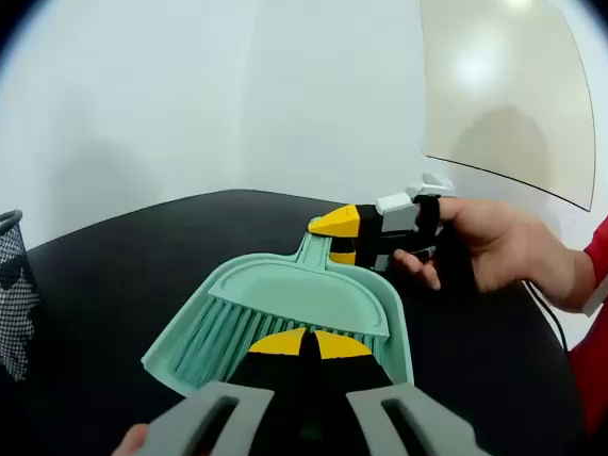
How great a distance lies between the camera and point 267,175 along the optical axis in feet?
2.069

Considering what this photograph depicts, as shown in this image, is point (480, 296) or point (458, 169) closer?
point (480, 296)

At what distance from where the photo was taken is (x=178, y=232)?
29.3 cm

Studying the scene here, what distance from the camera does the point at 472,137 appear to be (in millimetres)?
375

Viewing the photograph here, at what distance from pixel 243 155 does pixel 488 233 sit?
650 mm

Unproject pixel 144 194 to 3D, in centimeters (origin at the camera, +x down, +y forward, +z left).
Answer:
(-7.5, 41.1, 36.1)

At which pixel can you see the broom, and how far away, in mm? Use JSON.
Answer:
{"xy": [224, 338], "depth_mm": 109}

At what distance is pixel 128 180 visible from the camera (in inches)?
14.34

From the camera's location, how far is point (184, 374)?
8.2cm

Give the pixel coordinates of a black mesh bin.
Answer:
[0, 290]

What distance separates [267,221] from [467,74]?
1.847 ft

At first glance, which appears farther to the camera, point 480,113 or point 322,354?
point 480,113

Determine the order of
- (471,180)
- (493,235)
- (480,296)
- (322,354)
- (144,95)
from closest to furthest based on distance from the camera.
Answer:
1. (322,354)
2. (493,235)
3. (480,296)
4. (144,95)
5. (471,180)

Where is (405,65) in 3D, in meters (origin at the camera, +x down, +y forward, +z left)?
(-0.385, 0.389, -0.236)

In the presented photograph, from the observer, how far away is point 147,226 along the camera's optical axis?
30.4 cm

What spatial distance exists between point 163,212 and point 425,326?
0.452 metres

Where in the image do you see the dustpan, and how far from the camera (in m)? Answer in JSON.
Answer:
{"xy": [282, 295], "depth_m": 0.137}

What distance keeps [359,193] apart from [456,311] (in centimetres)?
40.8

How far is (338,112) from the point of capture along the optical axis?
0.498 metres

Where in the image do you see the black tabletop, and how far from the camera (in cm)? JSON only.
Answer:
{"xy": [122, 274], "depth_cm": 17.3}

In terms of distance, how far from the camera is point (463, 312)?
154 mm
